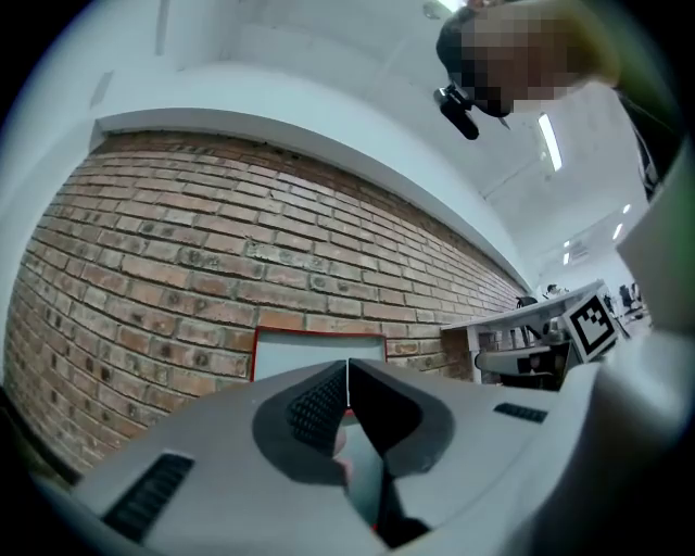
Operator: Tell me if pixel (278,237) is nearer to the camera than 80cm.
a. No
b. Yes
Robot: b.
Operator: Please determine whether pixel (417,179) is closer to the camera than pixel (279,244).
a. No
b. Yes
Robot: a.
Operator: Estimate, in the real 3D scene, the distance from pixel (278,237) to pixel (287,130).
a. 48.8cm
b. 74.4cm
c. 113.3cm
Robot: a.
